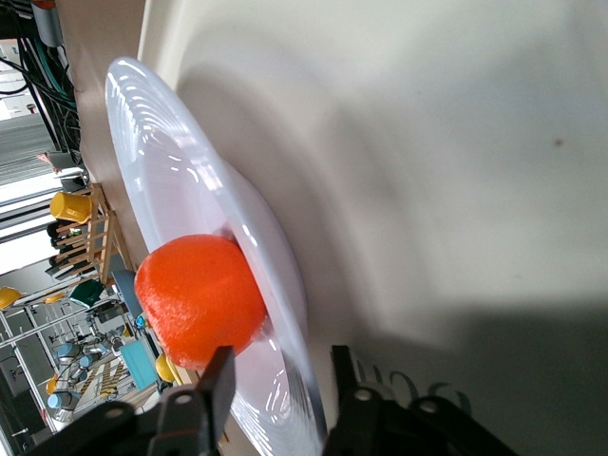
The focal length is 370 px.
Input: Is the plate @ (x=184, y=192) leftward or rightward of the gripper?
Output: left
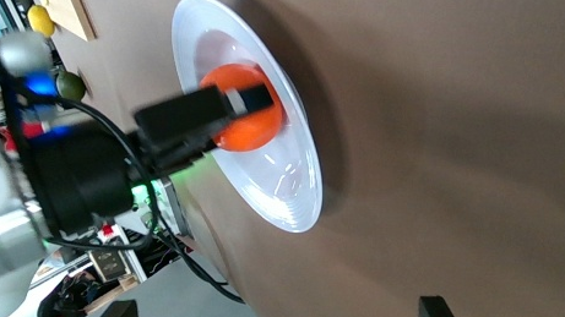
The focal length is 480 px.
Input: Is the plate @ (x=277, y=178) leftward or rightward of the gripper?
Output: left
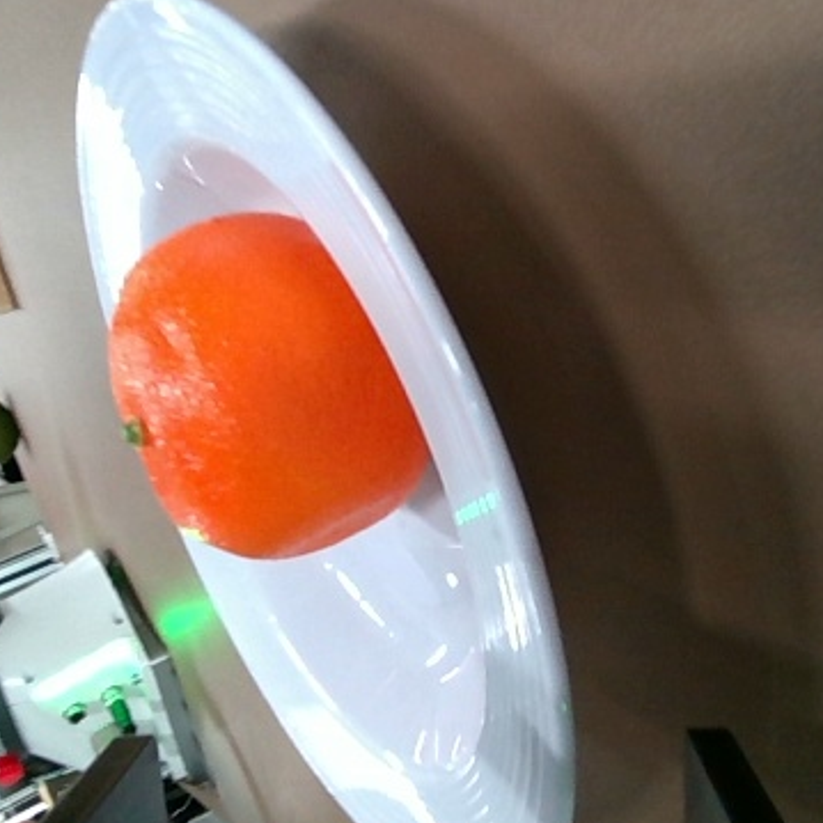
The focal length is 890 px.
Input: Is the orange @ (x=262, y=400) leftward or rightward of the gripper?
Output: left
